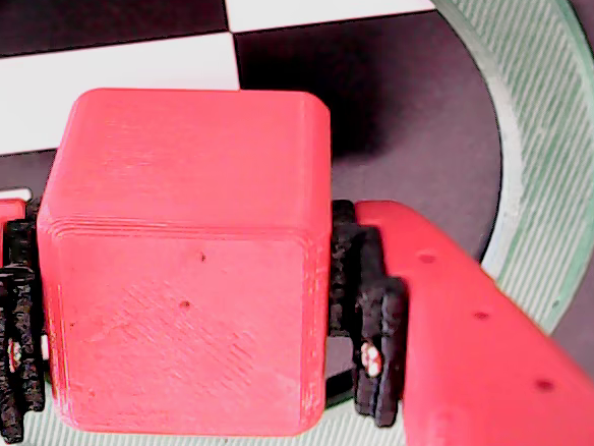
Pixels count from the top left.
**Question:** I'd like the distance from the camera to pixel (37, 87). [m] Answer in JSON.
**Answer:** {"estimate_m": 0.080}

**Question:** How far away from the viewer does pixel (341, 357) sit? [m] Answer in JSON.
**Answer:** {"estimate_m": 0.097}

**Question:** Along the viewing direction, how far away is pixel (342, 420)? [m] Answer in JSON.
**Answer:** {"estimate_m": 0.099}

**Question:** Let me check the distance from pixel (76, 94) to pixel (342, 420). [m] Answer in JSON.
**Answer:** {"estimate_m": 0.059}

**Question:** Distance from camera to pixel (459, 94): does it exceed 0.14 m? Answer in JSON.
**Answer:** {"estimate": false}

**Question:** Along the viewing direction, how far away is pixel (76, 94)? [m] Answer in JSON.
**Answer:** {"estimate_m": 0.081}

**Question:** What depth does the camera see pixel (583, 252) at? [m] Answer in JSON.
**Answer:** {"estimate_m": 0.085}

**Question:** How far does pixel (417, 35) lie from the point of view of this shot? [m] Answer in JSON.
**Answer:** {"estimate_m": 0.076}

